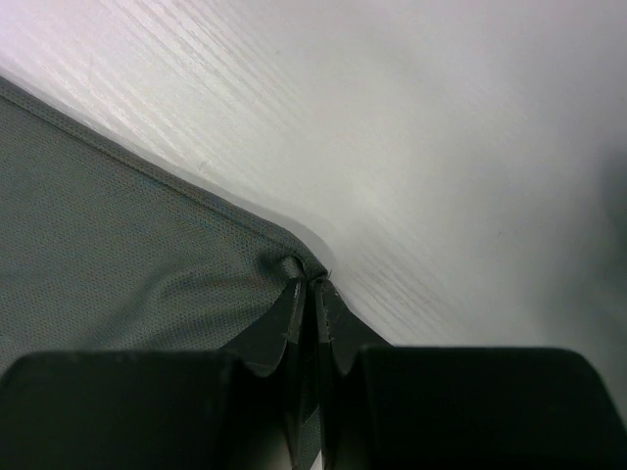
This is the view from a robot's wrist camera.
Is pixel column 217, row 161 nearer to the point the photo was taken from than pixel column 181, row 416?
(a) Yes
(b) No
=> b
How far is pixel column 265, row 228 from me, looking through this camera?
(a) 14 cm
(b) 7 cm
=> a
What is the depth value of pixel column 236, row 156?
(a) 23 cm
(b) 15 cm
=> b
Please tell me the depth of pixel column 438, row 73 as seen from the camera.
(a) 8 cm
(b) 4 cm
(c) 14 cm
=> c
In this picture, how far from the camera is pixel column 423, row 60?
(a) 10 cm
(b) 7 cm
(c) 14 cm
=> c
How far from pixel column 217, row 161 is pixel column 181, row 416?
(a) 12 cm
(b) 7 cm
=> a
